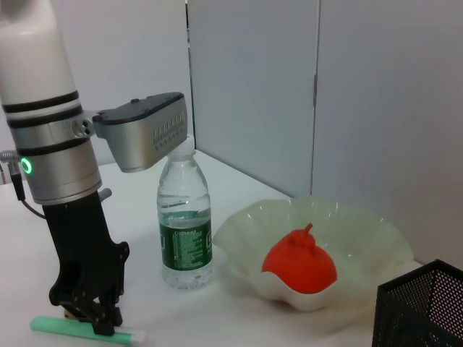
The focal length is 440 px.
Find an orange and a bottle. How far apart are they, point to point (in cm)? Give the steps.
Orange: pixel (299, 263), depth ≈ 46.2 cm
Bottle: pixel (184, 225), depth ≈ 47.7 cm
Difference across the image ≈ 13.0 cm
Depth difference = 47.7 - 46.2 = 1.5 cm
Distance = √(difference across the image² + depth difference²) = √(13.0² + 1.5²) = 13.1 cm
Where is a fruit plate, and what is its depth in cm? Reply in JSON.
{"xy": [376, 230], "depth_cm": 54.0}
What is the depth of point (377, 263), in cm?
51.5
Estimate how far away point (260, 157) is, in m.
0.814
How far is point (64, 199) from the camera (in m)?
0.363
